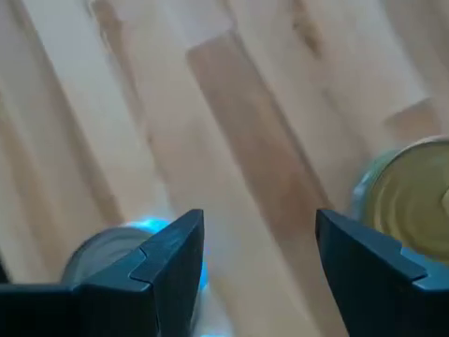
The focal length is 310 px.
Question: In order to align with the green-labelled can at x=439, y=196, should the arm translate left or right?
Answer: Right.

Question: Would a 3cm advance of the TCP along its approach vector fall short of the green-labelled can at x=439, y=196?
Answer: Yes.

